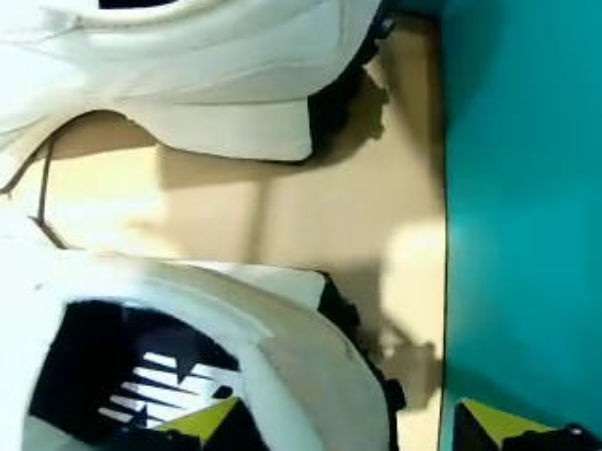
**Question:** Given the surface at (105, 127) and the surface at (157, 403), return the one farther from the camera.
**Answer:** That's the surface at (105, 127).

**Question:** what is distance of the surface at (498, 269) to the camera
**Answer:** Its depth is about 0.127m.

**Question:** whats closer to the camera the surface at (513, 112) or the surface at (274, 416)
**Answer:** The surface at (274, 416) is in front.

